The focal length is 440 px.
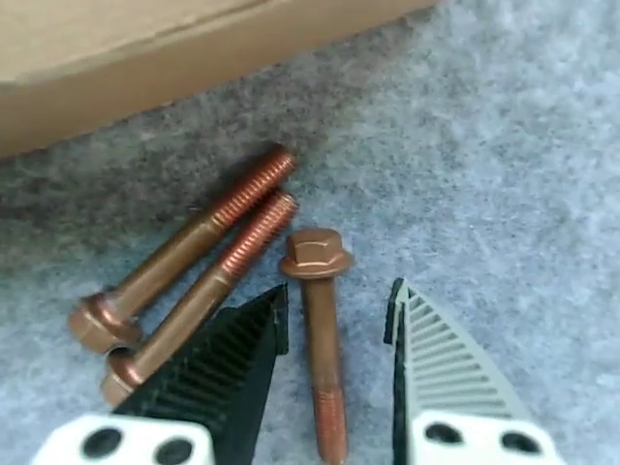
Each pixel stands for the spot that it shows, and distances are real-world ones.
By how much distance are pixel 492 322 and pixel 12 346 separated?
0.142 m

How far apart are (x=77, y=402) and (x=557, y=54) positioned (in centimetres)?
16.8

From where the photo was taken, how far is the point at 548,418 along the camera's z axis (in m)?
0.139

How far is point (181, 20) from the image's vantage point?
61 millimetres

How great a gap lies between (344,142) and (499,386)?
7.0 centimetres

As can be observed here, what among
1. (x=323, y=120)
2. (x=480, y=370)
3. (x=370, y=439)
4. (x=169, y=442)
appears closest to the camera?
(x=169, y=442)

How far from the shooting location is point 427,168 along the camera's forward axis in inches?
4.79

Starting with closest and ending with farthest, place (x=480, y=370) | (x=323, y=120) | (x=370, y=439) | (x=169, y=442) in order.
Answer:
(x=169, y=442) < (x=480, y=370) < (x=323, y=120) < (x=370, y=439)

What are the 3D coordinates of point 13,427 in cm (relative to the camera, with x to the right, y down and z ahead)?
(-9.0, 6.0, 13.2)

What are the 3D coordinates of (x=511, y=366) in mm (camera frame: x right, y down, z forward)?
(62, 42, 135)

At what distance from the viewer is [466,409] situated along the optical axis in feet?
0.278

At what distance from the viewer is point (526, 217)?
0.127 meters

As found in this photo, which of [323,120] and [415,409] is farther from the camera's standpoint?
[323,120]

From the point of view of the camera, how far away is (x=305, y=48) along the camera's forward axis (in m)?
0.108

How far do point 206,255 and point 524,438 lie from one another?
8.7 centimetres

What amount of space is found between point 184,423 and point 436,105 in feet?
0.316

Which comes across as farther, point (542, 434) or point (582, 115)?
point (582, 115)

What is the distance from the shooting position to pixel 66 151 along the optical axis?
4.65 inches

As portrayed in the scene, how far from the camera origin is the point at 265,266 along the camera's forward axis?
12.7 centimetres

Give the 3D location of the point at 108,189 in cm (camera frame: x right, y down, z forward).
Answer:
(-5.5, -1.2, 12.1)

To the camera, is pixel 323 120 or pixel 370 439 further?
pixel 370 439

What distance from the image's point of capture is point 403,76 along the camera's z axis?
115mm

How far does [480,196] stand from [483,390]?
0.057 metres
